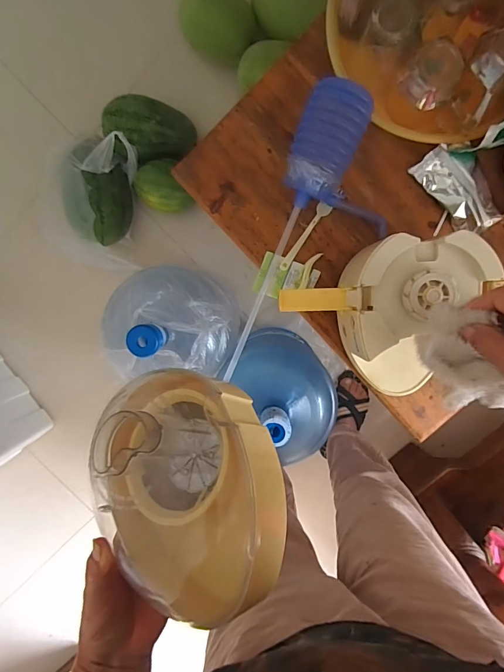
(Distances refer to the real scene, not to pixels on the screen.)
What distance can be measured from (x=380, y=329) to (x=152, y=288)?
46.2cm

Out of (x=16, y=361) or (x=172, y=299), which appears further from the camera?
(x=16, y=361)

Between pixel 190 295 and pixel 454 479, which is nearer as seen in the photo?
pixel 190 295

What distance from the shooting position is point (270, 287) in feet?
1.863

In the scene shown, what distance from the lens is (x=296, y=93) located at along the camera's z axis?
543 millimetres

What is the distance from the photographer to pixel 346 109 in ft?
1.551

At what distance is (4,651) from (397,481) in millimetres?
1479

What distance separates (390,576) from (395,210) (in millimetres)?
511

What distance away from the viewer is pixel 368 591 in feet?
1.642

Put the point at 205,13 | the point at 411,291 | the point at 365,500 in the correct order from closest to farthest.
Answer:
the point at 411,291
the point at 365,500
the point at 205,13

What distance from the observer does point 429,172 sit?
20.68 inches

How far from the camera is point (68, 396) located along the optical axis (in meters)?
1.204

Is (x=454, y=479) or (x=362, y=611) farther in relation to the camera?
(x=454, y=479)

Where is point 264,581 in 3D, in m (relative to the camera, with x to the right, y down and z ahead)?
(0.011, 0.207, 0.316)

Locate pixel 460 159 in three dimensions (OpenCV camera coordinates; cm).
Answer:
(29.0, -24.5, 52.0)

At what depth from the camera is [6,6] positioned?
1.000 metres

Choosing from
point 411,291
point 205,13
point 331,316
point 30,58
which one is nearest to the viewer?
point 411,291

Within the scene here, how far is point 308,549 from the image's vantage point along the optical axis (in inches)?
26.29

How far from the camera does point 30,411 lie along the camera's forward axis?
1.126m

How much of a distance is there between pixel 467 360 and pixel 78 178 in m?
0.906

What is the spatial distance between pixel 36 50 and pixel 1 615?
1.742 m

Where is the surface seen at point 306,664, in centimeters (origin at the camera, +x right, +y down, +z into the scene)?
(3.5, 21.3, 24.3)

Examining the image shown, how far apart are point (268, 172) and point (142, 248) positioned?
62.4 centimetres
